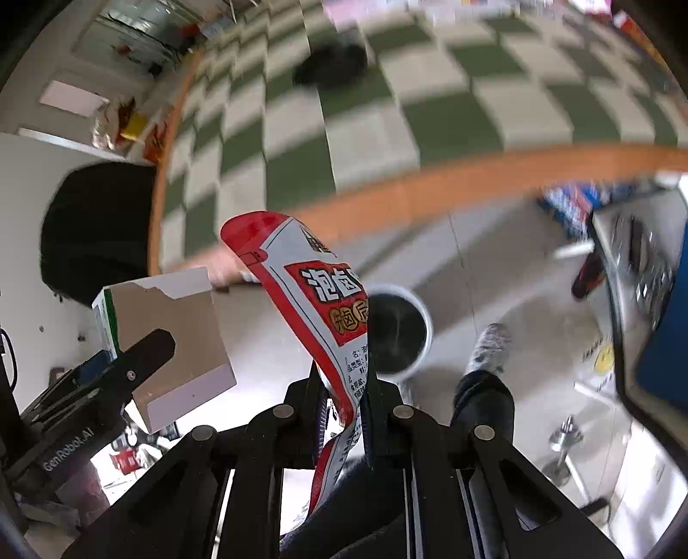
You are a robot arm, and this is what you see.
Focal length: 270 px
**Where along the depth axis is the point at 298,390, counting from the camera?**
92 millimeters.

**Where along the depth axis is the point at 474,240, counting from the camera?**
791 millimeters.

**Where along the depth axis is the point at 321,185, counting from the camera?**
211 millimeters.

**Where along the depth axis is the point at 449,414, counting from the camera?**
788 millimeters.

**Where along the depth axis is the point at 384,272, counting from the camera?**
912 millimeters.

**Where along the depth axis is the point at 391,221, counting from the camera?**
204 millimeters.

